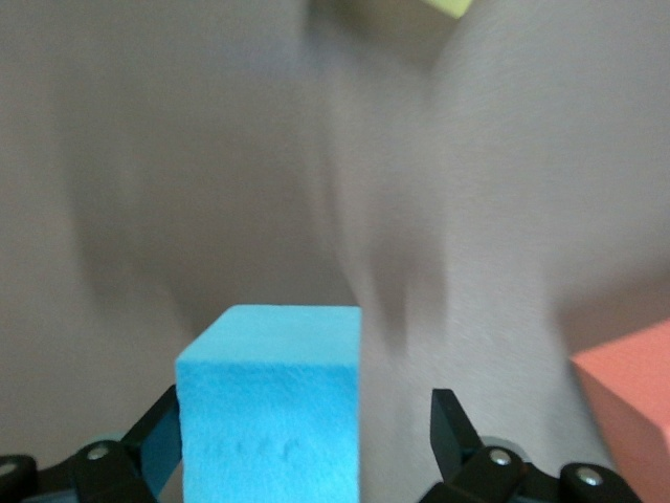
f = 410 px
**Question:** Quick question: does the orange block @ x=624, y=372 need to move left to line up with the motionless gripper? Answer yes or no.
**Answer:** yes

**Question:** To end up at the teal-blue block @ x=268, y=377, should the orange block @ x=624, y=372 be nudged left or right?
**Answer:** left

